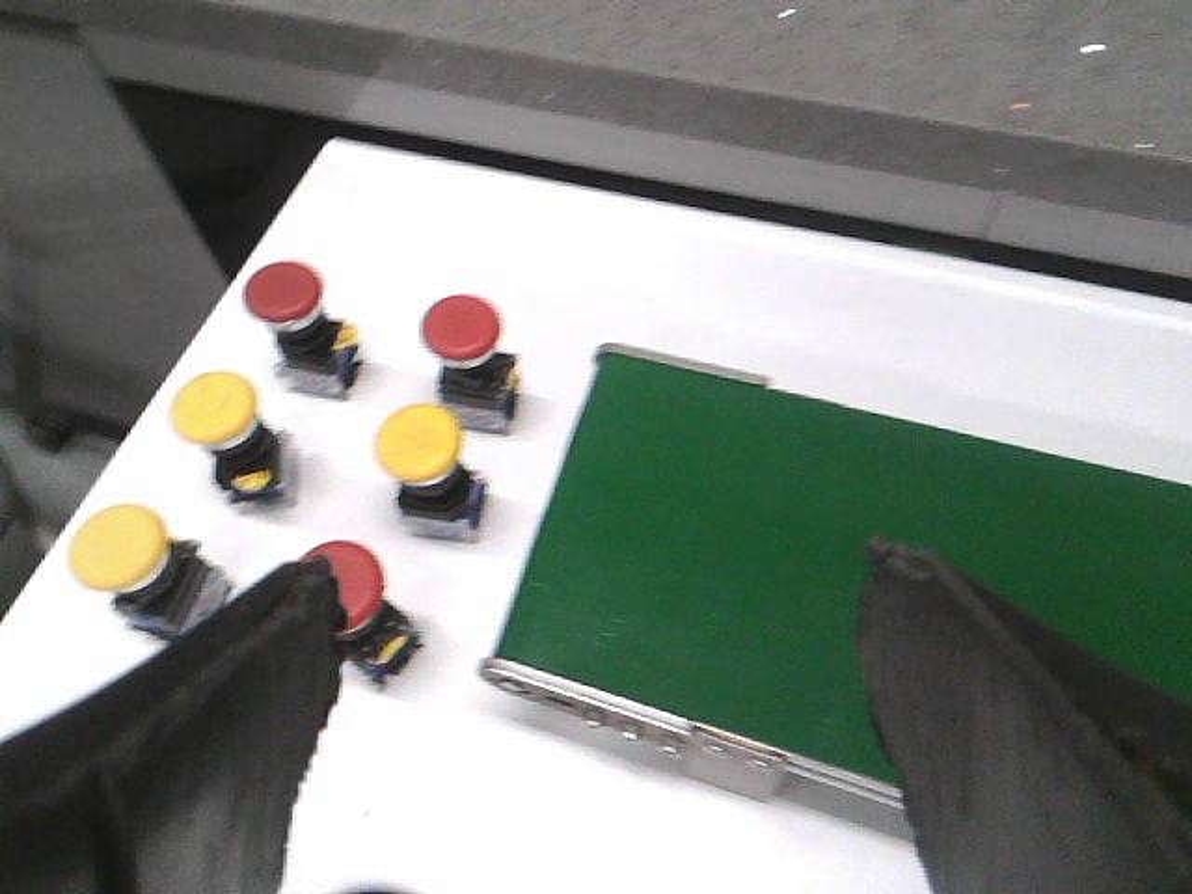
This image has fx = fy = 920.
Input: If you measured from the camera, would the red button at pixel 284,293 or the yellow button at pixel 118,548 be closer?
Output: yellow button
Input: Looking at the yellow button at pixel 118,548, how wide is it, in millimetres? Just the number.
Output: 38
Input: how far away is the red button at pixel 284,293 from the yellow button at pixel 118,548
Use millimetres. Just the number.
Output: 137
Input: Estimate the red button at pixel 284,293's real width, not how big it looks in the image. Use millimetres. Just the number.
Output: 36
